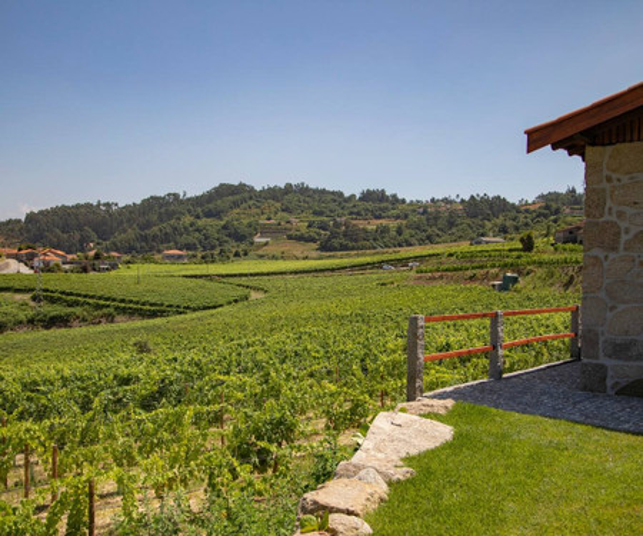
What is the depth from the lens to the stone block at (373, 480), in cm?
467.8
